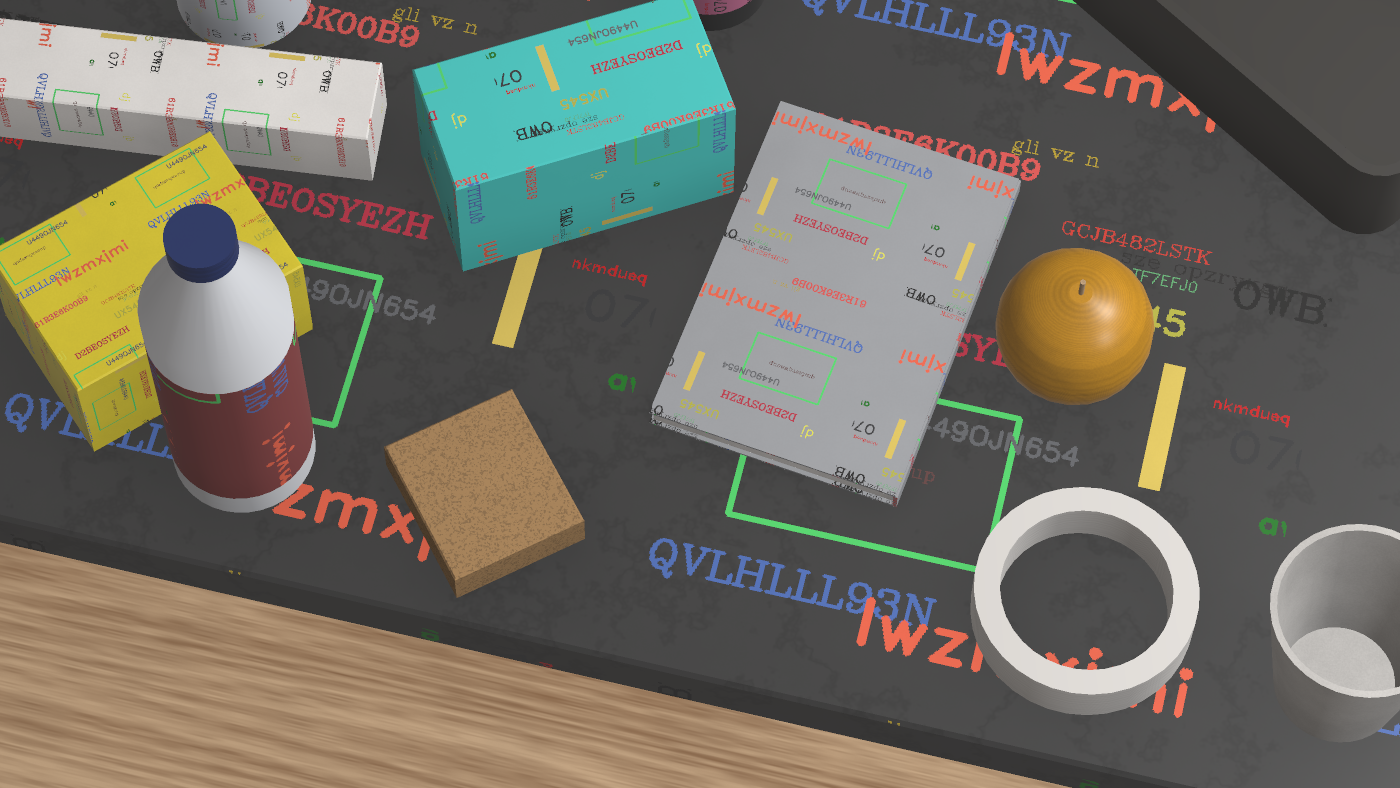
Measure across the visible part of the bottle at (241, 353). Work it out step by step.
Actual size ≈ 6.3 cm
Edges: (151, 371), (298, 343)
Apparent size = √((298 - 151)² + (371 - 343)²) = 150 px
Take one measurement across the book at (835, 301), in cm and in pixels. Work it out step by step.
Actual size ≈ 11.9 cm
Edges: (716, 255), (957, 348)
Apparent size = √((957 - 716)² + (348 - 255)²) = 258 px
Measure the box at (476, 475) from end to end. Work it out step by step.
Actual size ≈ 7.6 cm
Edges: (446, 419), (524, 566)
Apparent size = √((524 - 446)² + (566 - 419)²) = 166 px
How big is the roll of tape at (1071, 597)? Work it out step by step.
Actual size ≈ 9.8 cm
Edges: (974, 575), (1194, 626)
Apparent size = √((1194 - 974)² + (626 - 575)²) = 226 px
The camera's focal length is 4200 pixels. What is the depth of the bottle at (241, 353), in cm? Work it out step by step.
Distance from the camera = focal length · actual size / apparent size = 4200 · 6.3 / 150 = 176.4 cm
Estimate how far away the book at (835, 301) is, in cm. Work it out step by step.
Distance from the camera = focal length · actual size / apparent size = 4200 · 11.9 / 258 = 193.7 cm
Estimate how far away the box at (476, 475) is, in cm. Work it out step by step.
Distance from the camera = focal length · actual size / apparent size = 4200 · 7.6 / 166 = 192.3 cm
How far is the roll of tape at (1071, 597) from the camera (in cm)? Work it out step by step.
Distance from the camera = focal length · actual size / apparent size = 4200 · 9.8 / 226 = 182.1 cm
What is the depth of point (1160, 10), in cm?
194.0
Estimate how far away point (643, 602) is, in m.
1.862
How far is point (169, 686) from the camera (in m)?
2.865
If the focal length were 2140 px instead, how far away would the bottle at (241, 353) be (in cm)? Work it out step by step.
Distance from the camera = focal length · actual size / apparent size = 2140 · 6.3 / 150 = 89.9 cm
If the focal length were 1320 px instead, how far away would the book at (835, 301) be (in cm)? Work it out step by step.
Distance from the camera = focal length · actual size / apparent size = 1320 · 11.9 / 258 = 60.9 cm
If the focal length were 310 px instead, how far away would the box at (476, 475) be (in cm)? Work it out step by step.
Distance from the camera = focal length · actual size / apparent size = 310 · 7.6 / 166 = 14.2 cm
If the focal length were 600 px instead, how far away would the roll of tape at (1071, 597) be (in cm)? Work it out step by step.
Distance from the camera = focal length · actual size / apparent size = 600 · 9.8 / 226 = 26.0 cm
